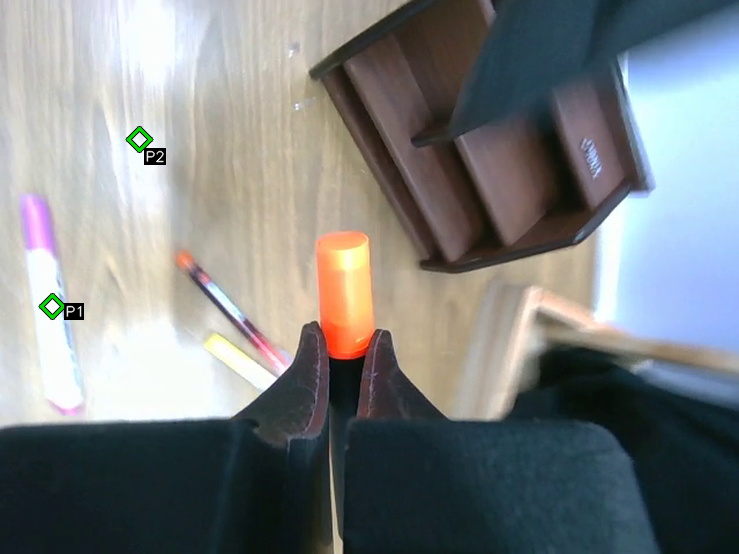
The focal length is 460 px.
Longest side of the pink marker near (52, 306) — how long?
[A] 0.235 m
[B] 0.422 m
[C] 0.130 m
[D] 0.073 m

[C]

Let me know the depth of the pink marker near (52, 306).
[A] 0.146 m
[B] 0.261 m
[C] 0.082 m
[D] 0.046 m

[B]

